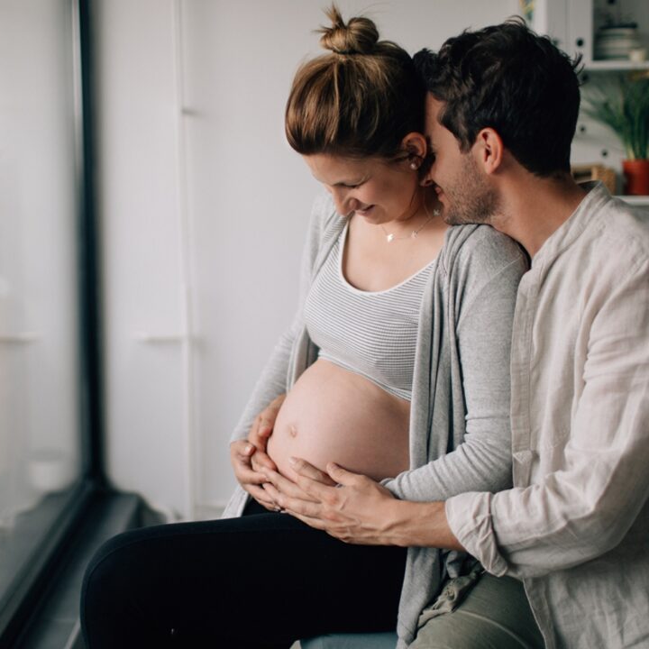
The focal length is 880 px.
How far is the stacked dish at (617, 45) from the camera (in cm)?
252.5
